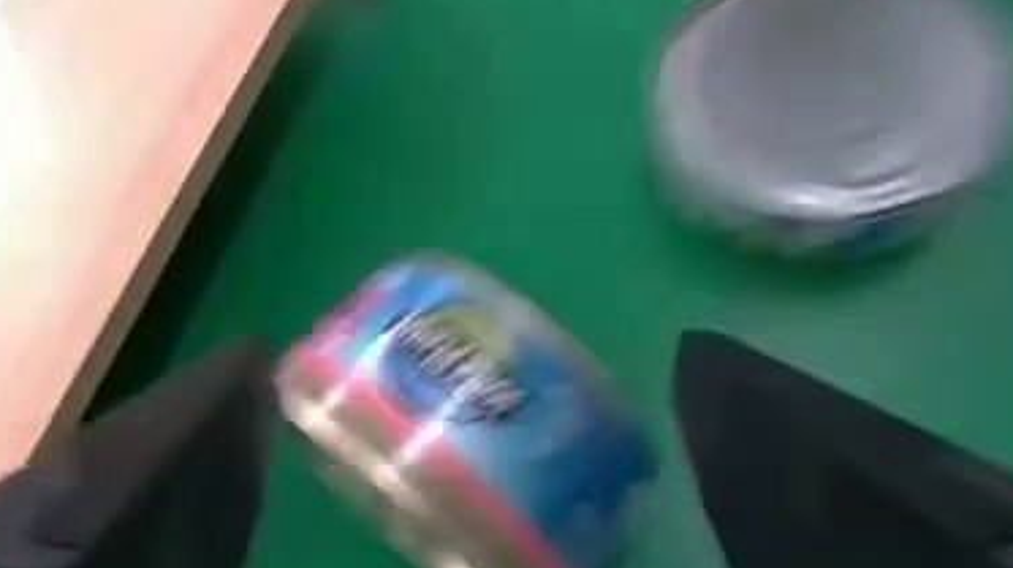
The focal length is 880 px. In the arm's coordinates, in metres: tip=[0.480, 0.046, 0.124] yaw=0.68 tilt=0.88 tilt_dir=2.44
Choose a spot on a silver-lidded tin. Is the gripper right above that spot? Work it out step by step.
Silver-lidded tin: pixel (843, 69)
Going straight down, the gripper lands at: (527, 462)
Error right in the image ~ 0.086 m
Error up in the image ~ 0.113 m
Image right, in the arm's axes = (cos(yaw), sin(yaw)) = (cos(0.68), sin(0.68)) = (0.778, 0.629)
Image up, in the arm's axes = (-sin(yaw), cos(yaw)) = (-0.629, 0.778)
Move = error right * image right + error up * image up = 0.086 * (0.778, 0.629) + 0.113 * (-0.629, 0.778) = (-0.004, 0.142) m
Goal = tip + move = (0.480, 0.046) + (-0.004, 0.142) = (0.476, 0.188) m
Distance to move = sqrt((-0.004)**2 + 0.142**2) = 0.142 m
Lined up (within 0.02 m)? 0.142 >= 0.02, so no
